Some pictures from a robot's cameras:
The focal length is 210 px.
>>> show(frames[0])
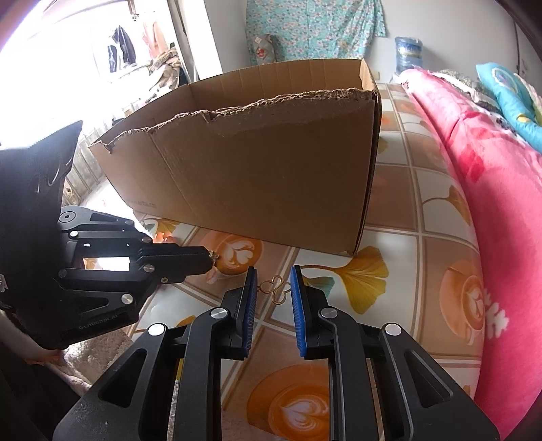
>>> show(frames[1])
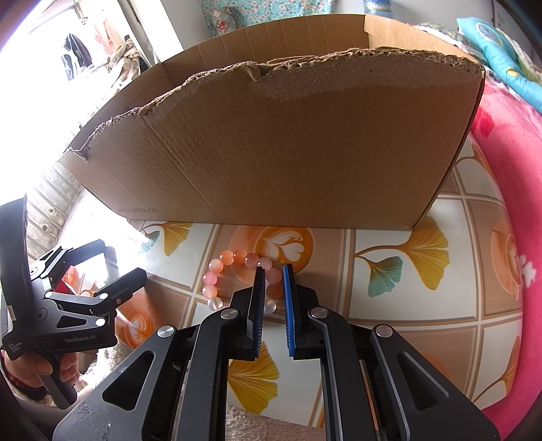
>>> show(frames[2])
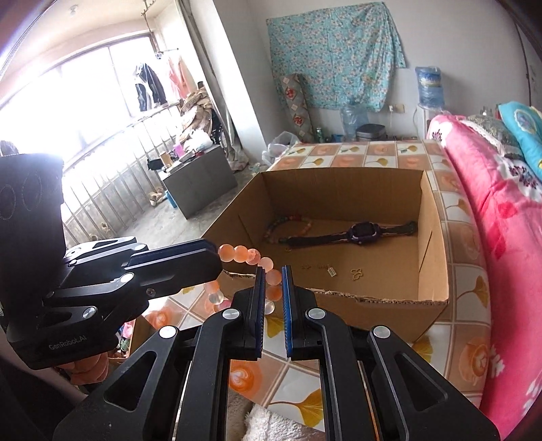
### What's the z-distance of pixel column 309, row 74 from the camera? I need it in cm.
about 164 cm

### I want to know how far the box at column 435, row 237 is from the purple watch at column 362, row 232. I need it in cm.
about 15 cm

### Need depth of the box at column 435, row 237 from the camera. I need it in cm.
about 18 cm

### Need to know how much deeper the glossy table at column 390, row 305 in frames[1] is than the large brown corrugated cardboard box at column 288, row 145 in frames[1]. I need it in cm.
about 2 cm

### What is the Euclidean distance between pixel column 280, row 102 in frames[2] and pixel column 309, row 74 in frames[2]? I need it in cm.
about 43 cm

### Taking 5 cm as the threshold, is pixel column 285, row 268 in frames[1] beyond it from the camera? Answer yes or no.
yes

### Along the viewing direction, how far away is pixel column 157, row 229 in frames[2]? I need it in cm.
about 164 cm

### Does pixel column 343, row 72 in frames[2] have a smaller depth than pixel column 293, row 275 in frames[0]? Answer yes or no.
no

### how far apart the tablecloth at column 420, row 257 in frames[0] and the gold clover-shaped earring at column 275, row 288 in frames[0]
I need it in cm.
about 11 cm

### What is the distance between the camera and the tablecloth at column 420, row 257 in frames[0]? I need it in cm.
about 12 cm

